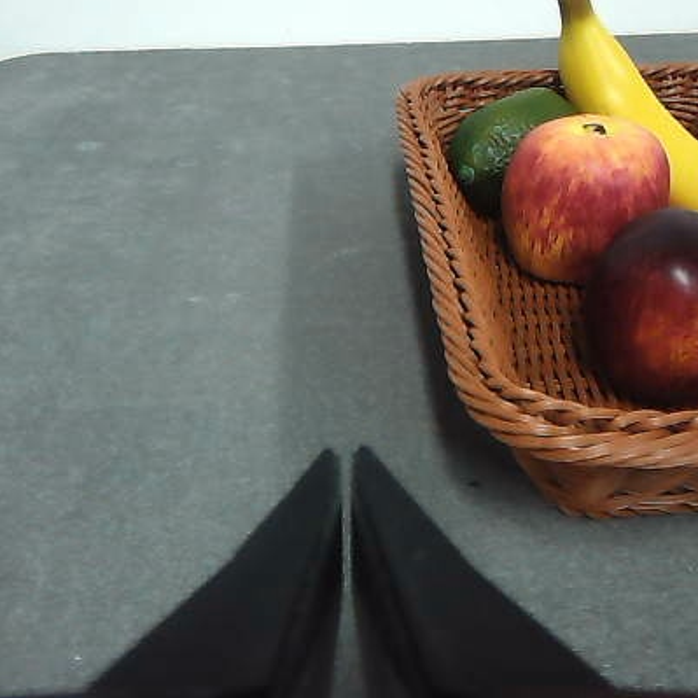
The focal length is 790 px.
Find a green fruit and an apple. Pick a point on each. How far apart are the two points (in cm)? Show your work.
Green fruit: pixel (487, 139), depth ≈ 38.9 cm
Apple: pixel (585, 174), depth ≈ 32.2 cm
Offset across the image ≈ 3.8 cm
Depth offset = 38.9 - 32.2 = 6.7 cm
Total distance = √(offset across the image² + depth offset²) = √(3.8² + 6.7²) = 7.7 cm
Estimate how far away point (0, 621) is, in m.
0.235
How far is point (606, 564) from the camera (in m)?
0.247
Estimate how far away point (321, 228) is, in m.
0.429
